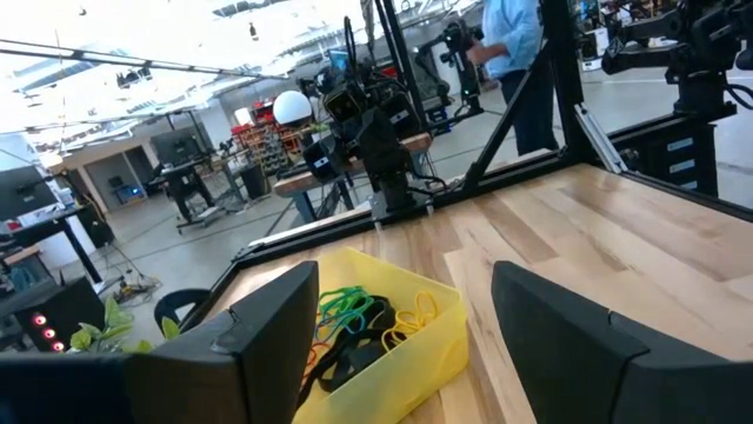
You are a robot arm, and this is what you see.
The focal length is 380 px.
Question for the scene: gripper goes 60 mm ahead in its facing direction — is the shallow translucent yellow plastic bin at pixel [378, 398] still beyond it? Yes.
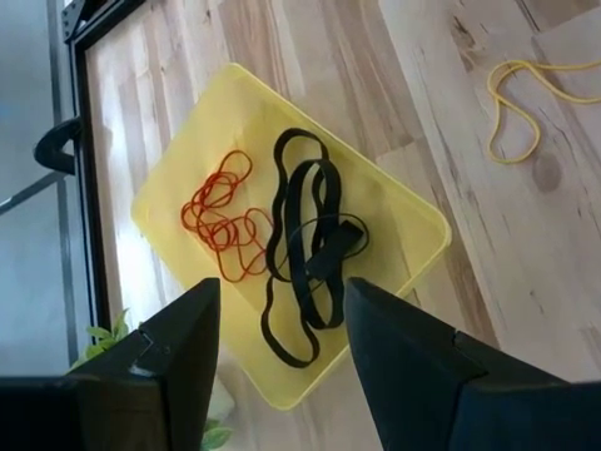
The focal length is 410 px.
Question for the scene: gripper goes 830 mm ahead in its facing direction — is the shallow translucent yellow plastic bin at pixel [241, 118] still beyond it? No.
